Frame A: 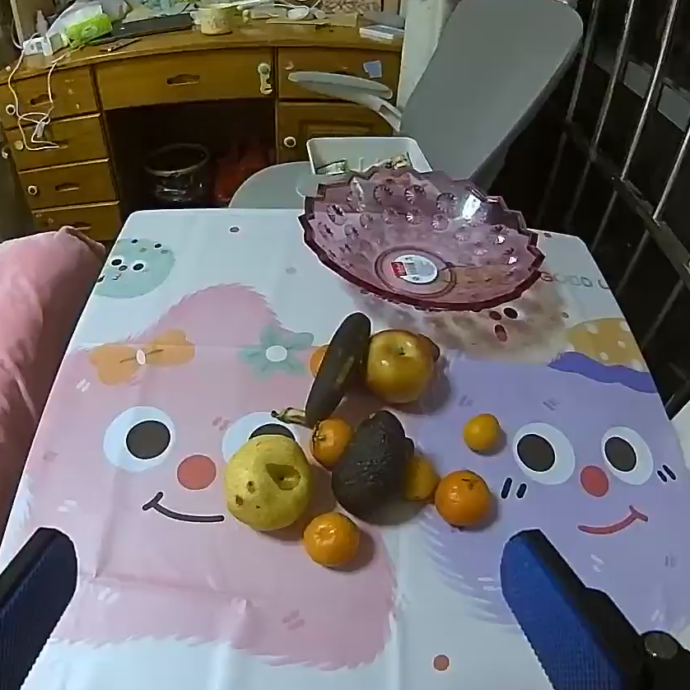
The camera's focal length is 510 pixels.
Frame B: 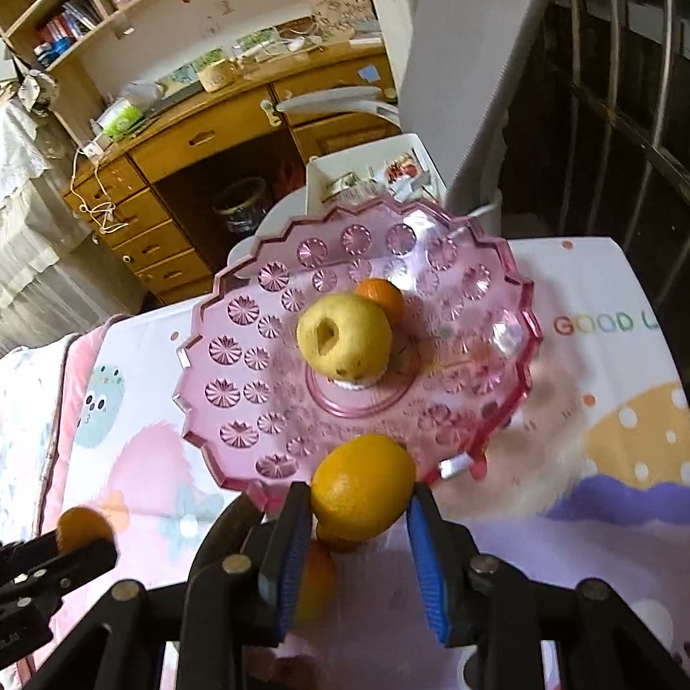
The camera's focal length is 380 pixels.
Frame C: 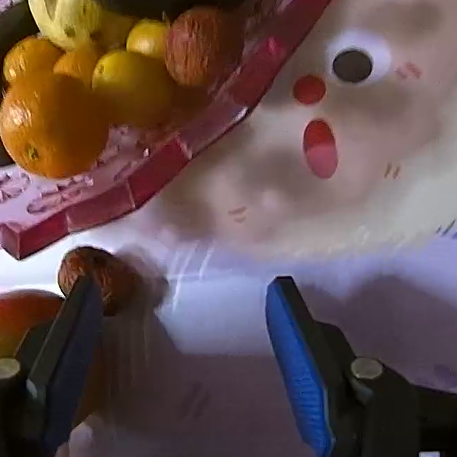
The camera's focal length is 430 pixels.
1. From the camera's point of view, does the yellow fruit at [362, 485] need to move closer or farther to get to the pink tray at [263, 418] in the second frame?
Farther
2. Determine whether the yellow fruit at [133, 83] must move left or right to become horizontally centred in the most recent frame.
Right
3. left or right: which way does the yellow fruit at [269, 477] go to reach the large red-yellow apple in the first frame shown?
Right
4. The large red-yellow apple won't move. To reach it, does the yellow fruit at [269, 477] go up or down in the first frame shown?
Up
